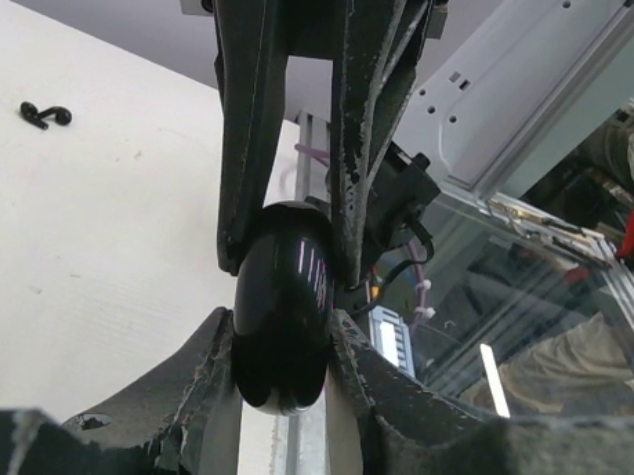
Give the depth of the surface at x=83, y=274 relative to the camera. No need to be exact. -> 0.39 meters
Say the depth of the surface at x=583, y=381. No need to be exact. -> 0.61 meters
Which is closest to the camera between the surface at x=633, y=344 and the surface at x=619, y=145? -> the surface at x=633, y=344
